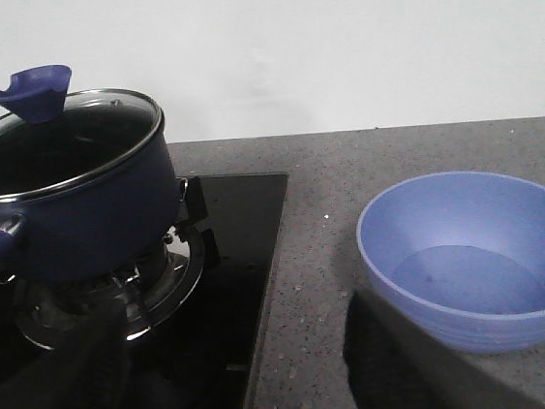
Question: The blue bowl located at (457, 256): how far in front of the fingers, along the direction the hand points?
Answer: About 24.5 centimetres.

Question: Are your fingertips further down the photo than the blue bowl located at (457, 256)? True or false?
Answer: True.

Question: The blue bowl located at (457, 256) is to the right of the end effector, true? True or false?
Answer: True.

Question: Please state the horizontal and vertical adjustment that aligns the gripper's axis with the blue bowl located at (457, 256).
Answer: Right 18.0 centimetres; down 10.9 centimetres.

